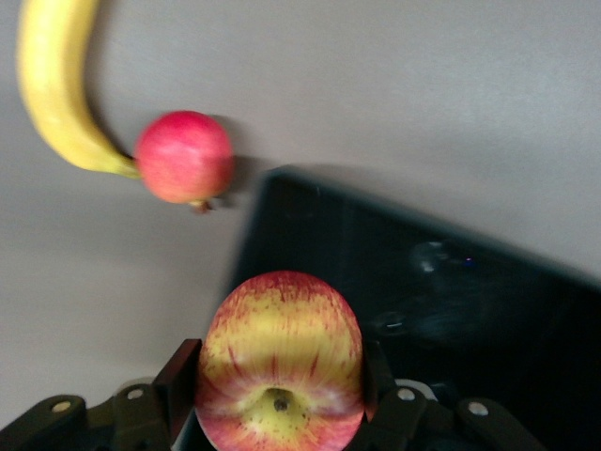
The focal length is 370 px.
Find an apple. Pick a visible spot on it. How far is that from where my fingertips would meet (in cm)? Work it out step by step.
Where the fingertips would meet: at (280, 367), depth ≈ 16.4 cm
Apple: at (283, 339), depth ≈ 12.8 cm
Forward = object depth - fingertip depth = 12.8 - 16.4 = -3.6 cm
Right of the fingertips ≈ 0.3 cm
Down from the fingertips ≈ -2.3 cm
Distance = √(forward² + right² + down²) = √((-3.6)² + 0.3² + (-2.3)²) = 4.3 cm
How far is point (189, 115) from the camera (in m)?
0.29
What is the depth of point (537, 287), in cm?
39.7
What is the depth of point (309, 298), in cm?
14.2
